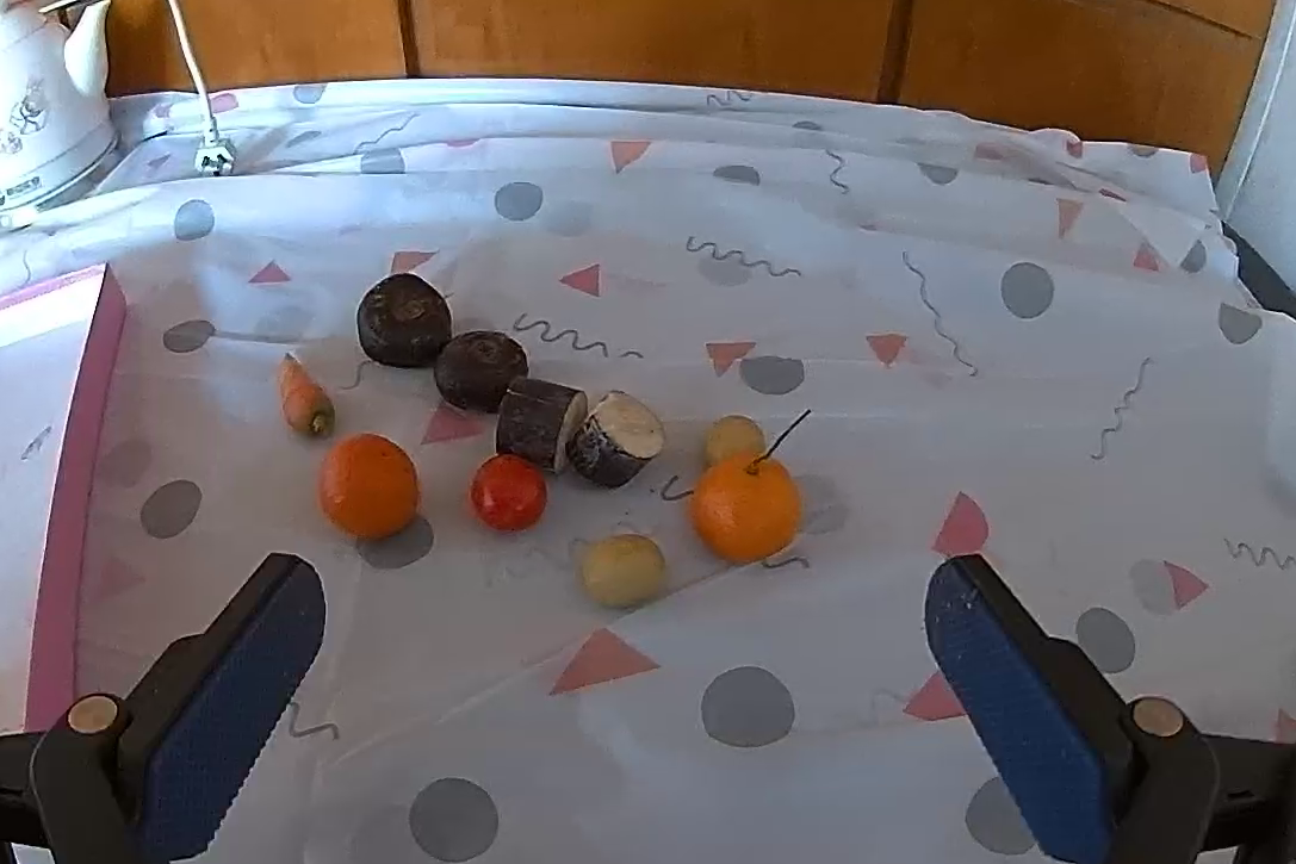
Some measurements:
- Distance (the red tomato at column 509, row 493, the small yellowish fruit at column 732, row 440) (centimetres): 9.2
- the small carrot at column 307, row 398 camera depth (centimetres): 29.9
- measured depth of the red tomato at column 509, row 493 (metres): 0.266
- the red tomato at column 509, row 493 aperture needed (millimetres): 30
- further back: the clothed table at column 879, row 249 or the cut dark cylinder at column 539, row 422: clothed table
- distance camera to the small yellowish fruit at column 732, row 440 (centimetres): 29.2
